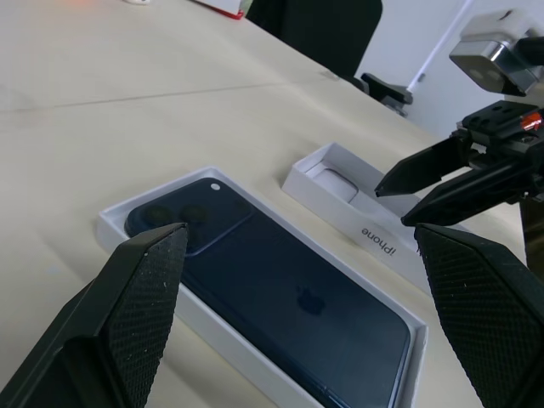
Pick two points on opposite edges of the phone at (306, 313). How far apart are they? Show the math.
Actual size ≈ 15.6 cm
Opposite edges: (168, 194), (397, 392)
Size in pixels = √((397 − 168)² + (392 − 194)²) = 303 px
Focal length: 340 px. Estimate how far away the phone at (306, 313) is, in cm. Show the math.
Distance = focal length × actual size ÷ size in pixels = 340 × 15.6 ÷ 303 = 17.5 cm
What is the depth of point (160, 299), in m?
0.079
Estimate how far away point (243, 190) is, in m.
0.225
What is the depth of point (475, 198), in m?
0.200
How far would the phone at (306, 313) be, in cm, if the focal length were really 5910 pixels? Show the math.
Distance = focal length × actual size ÷ size in pixels = 5910 × 15.6 ÷ 303 = 304.3 cm
